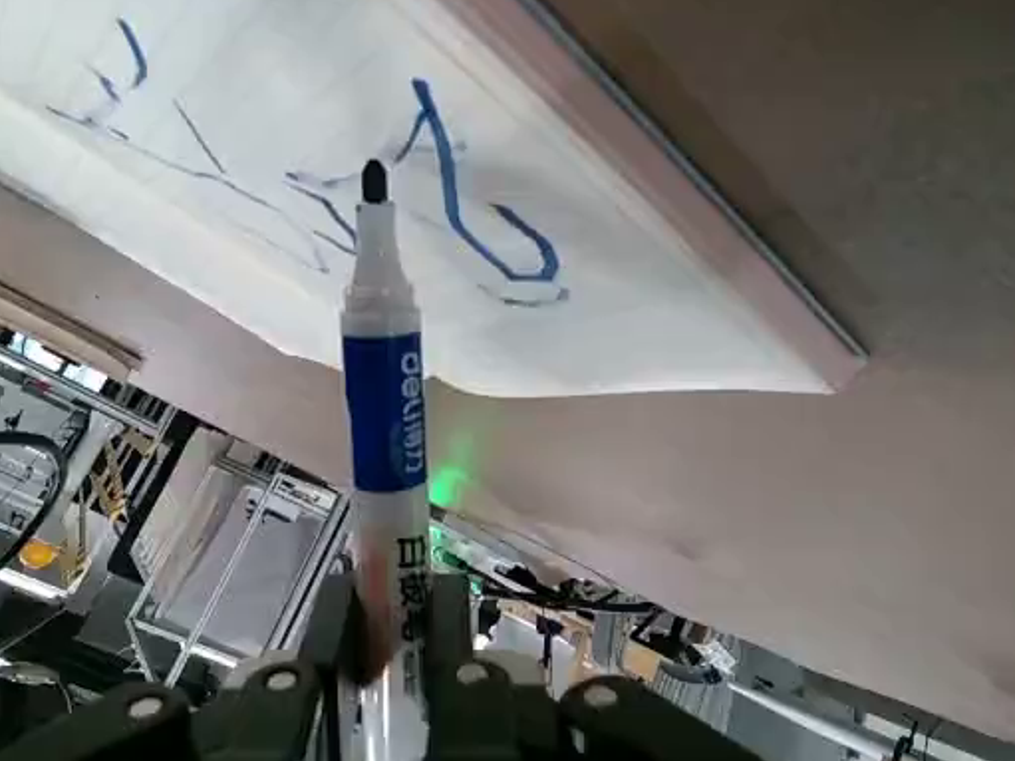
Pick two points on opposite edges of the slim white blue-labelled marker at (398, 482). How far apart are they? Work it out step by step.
Real size ≈ 1.2 cm
Edges: (354, 485), (425, 481)
Size in the image = sqrt((425 - 354)^2 + (485 - 481)^2) = 71 px
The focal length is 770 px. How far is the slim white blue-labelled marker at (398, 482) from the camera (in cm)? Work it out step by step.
Depth = focal length * real size / size in the image = 770 * 1.2 / 71 = 13.0 cm
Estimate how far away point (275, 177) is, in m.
0.17
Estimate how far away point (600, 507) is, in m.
0.43
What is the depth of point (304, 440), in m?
0.85
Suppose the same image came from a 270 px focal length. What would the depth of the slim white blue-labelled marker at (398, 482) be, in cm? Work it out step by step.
Depth = focal length * real size / size in the image = 270 * 1.2 / 71 = 4.6 cm
